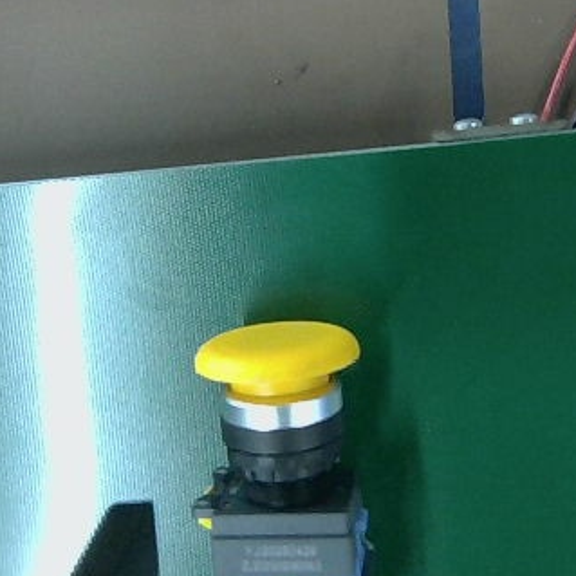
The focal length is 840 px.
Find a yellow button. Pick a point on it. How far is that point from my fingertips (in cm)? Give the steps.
Where the fingertips would meet: pixel (406, 517), depth ≈ 16.0 cm
Yellow button: pixel (288, 360), depth ≈ 20.3 cm
Forward = object depth - fingertip depth = 20.3 - 16.0 = 4.3 cm
Right of the fingertips ≈ -2.6 cm
Down from the fingertips ≈ -2.3 cm
Straight-line distance = sqrt(forward^2 + right^2 + down^2) = sqrt(4.3^2 + (-2.6)^2 + (-2.3)^2) = 5.5 cm
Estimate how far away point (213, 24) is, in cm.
28.6
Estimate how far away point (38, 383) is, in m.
0.228
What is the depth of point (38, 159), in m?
0.295
